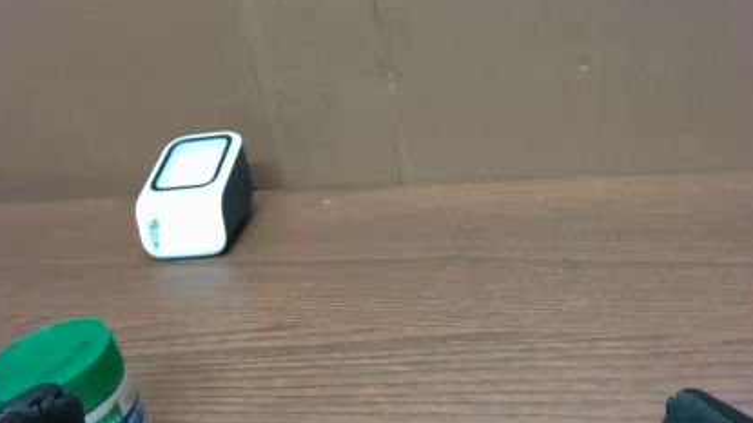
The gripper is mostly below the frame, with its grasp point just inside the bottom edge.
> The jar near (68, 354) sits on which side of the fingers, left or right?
left
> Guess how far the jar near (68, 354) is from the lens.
~311mm
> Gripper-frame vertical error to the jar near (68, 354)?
133mm down
